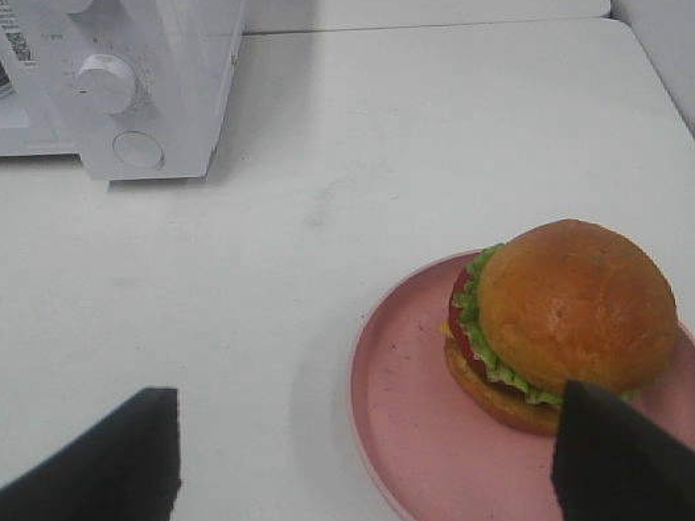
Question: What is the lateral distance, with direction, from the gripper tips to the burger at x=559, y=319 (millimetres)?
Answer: Around 98 millimetres to the right.

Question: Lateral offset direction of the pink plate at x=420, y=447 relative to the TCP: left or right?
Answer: My answer: right.

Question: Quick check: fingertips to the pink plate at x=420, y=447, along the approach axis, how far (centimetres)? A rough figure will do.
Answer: It's 21 centimetres.

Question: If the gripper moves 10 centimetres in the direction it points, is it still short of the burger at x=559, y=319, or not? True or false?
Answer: True.

